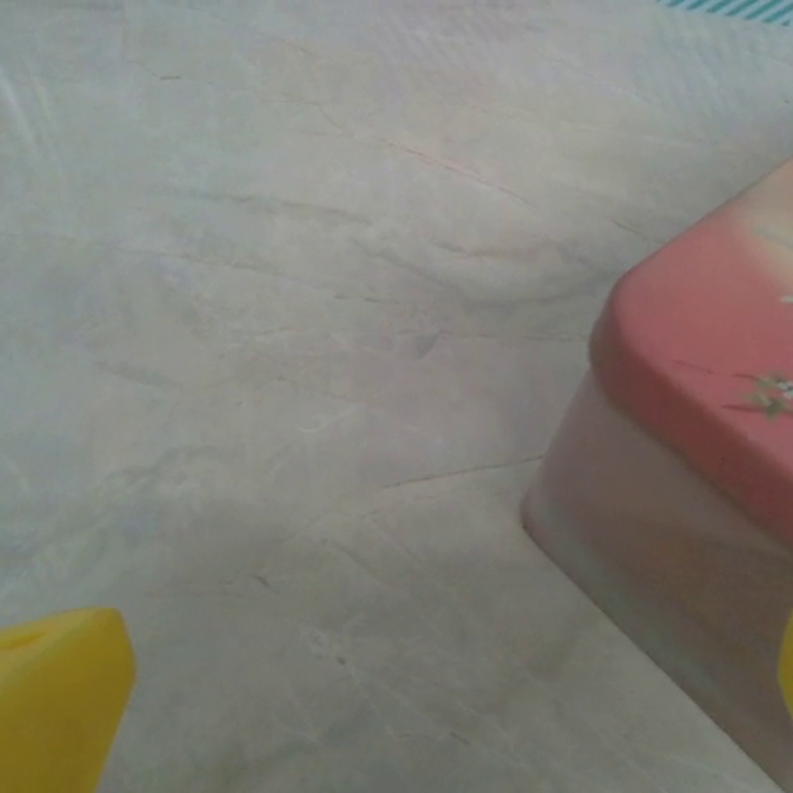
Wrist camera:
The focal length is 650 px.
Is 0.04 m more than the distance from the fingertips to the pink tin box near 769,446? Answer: No
